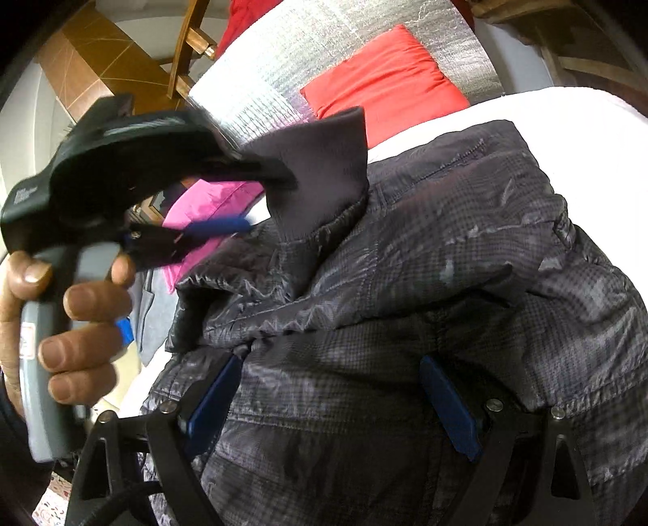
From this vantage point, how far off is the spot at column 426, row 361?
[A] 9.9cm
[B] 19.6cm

A

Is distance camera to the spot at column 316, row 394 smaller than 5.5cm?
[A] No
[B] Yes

A

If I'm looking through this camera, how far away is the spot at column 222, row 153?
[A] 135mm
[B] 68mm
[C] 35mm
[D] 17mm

A

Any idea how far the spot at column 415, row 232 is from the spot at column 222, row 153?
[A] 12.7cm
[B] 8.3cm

A

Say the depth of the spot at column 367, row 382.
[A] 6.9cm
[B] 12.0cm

B

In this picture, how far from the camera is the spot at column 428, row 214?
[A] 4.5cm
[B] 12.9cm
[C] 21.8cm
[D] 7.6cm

B

